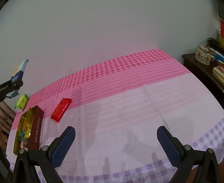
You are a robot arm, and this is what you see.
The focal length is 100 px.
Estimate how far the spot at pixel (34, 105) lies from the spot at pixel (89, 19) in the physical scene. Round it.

59cm.

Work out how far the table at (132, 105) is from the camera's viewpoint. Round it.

29cm.

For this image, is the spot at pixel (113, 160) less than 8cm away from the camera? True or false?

False.

